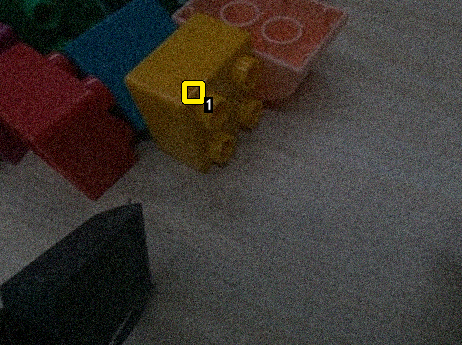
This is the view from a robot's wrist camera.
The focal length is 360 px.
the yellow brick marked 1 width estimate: 40 millimetres
